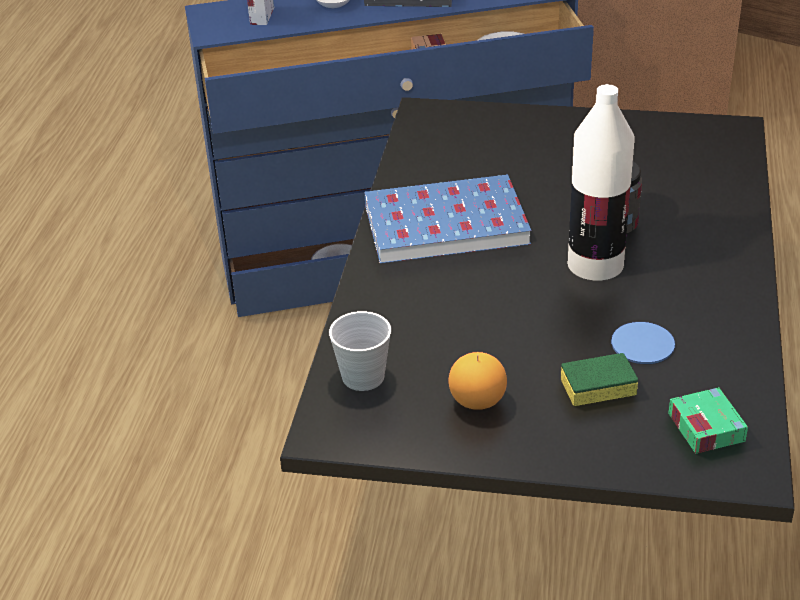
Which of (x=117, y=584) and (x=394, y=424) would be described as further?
(x=117, y=584)

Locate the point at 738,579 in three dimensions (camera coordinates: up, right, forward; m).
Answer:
(-0.565, 0.685, 2.691)

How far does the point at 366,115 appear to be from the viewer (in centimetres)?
318.7

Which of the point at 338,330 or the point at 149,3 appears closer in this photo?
the point at 338,330

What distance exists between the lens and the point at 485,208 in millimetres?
2183

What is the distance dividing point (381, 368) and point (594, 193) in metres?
0.416

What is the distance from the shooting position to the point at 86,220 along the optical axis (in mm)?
3783

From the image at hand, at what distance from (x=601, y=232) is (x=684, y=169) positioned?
370 millimetres

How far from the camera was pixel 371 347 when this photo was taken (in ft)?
5.996

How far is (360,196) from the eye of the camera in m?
3.324

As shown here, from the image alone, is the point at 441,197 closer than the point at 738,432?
No

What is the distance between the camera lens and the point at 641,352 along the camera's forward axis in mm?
1923

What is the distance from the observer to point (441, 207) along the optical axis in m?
2.190

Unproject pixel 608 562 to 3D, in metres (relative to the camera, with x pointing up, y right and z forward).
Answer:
(-0.540, 0.429, 2.737)

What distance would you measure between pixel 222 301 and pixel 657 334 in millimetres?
1733

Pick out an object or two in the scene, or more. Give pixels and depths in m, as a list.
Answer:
- sponge (599, 379): 1.842 m
- book (446, 218): 2.165 m

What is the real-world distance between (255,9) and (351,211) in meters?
0.574

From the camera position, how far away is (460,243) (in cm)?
212.5
